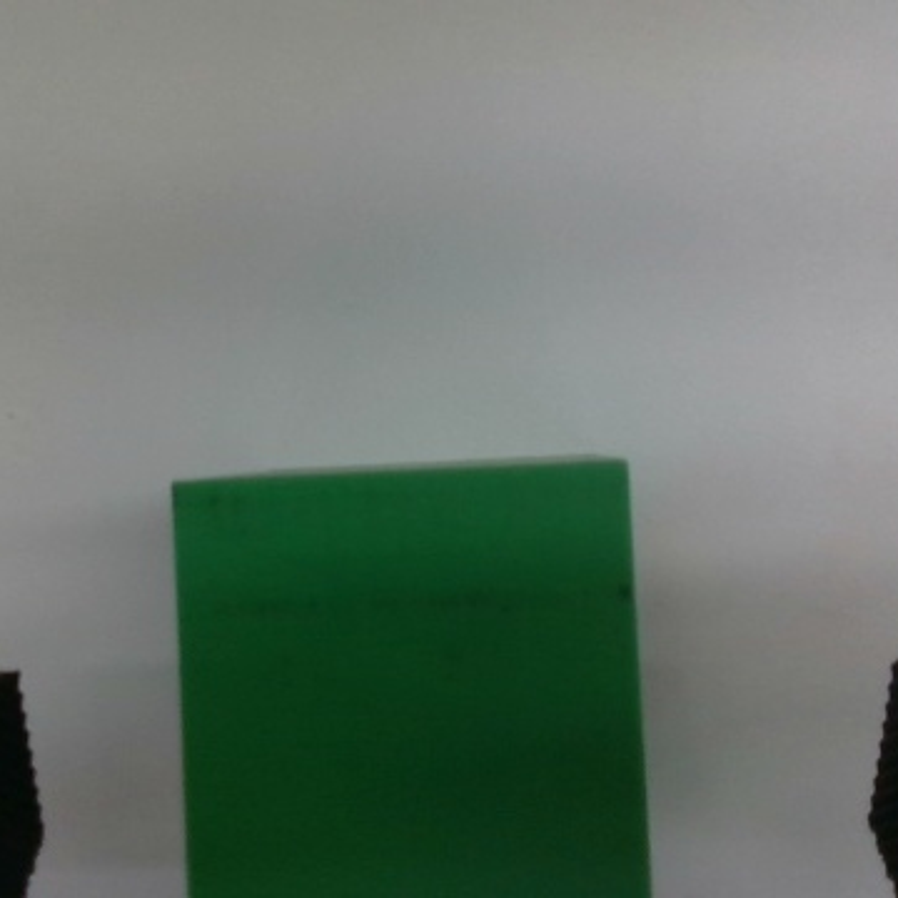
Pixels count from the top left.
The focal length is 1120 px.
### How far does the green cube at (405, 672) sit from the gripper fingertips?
0.012m

